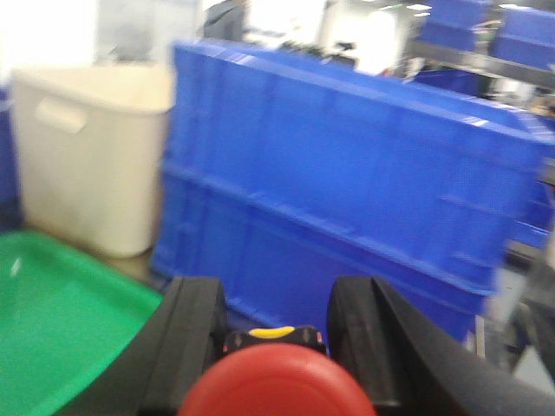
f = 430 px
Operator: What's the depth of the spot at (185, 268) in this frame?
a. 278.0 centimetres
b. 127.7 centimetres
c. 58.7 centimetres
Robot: c.
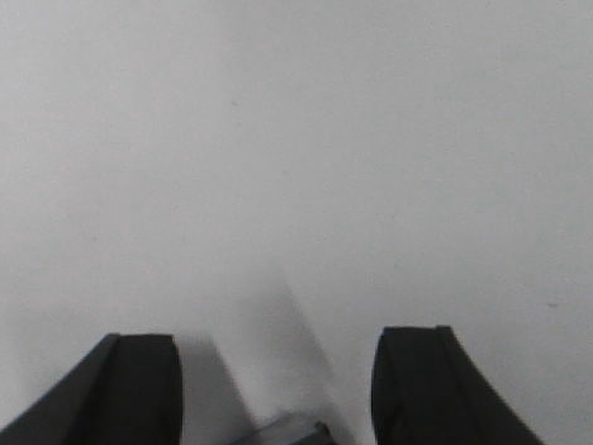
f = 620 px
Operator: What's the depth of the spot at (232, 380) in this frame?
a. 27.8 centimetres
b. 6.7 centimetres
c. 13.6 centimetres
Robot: c.
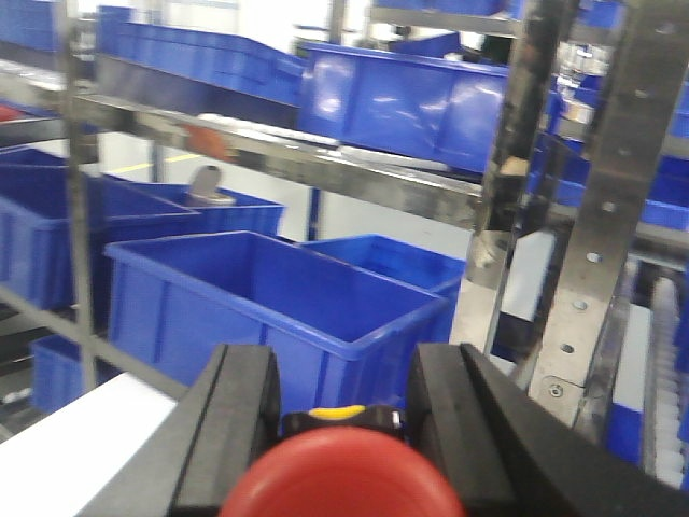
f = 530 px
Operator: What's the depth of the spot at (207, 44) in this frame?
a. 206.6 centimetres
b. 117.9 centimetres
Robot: b.
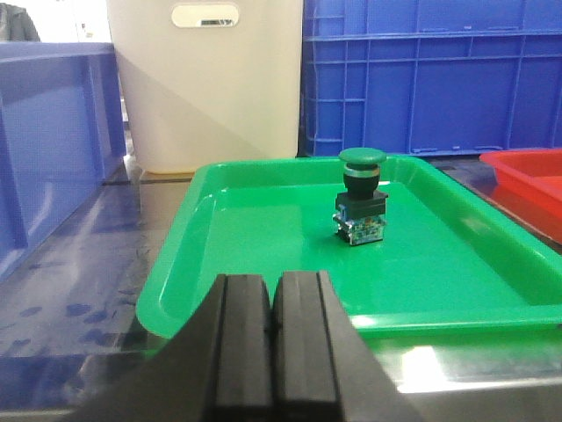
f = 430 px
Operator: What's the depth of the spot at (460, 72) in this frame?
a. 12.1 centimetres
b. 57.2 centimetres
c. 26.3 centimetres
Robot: b.
